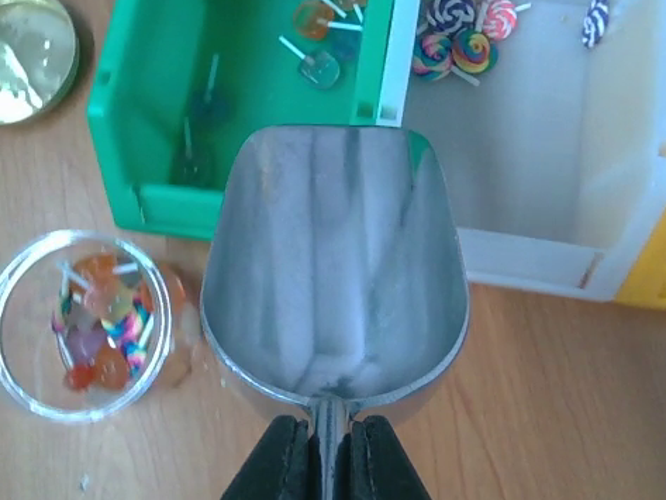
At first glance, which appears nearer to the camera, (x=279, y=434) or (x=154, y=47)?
(x=279, y=434)

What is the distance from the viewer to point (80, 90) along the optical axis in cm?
31.8

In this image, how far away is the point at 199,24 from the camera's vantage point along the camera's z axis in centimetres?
31.1

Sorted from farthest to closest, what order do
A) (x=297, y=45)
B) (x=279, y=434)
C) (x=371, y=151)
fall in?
(x=297, y=45), (x=371, y=151), (x=279, y=434)

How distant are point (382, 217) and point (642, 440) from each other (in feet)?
0.741

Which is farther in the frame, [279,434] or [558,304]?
[558,304]

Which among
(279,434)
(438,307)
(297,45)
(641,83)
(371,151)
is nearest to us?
(279,434)

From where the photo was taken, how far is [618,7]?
269 millimetres

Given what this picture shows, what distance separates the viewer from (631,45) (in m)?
0.248

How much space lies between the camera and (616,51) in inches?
10.42

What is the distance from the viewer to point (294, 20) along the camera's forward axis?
31.2 cm

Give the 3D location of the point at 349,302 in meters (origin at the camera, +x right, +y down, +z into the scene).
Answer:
(0.004, 0.011, 0.121)

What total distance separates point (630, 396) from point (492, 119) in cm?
16.1

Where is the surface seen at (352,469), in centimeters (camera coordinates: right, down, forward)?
(0.3, 3.0, 7.6)

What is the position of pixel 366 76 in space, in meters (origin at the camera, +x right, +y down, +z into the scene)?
(0.014, -0.071, 0.228)

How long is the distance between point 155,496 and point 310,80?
236 mm

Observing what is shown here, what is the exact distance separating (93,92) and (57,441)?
0.182 meters

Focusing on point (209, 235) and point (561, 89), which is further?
point (561, 89)

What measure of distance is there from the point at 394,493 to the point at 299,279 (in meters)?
0.064

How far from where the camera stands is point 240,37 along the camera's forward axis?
12.42 inches

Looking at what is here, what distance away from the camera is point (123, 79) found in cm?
24.0

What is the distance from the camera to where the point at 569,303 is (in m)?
0.287

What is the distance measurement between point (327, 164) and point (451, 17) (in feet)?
0.667
